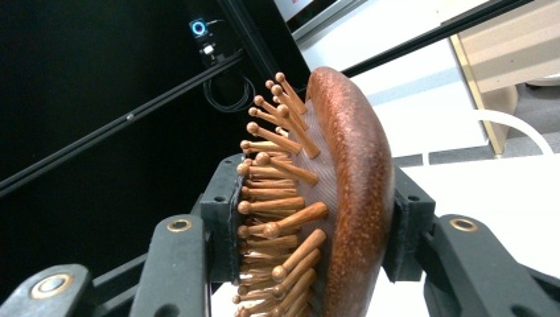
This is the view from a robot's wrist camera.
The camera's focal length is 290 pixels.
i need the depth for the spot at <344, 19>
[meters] 1.379
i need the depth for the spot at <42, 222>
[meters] 1.003
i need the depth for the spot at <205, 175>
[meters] 1.399
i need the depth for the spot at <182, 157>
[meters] 1.330
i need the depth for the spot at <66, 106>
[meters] 1.060
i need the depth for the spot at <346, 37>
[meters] 1.423
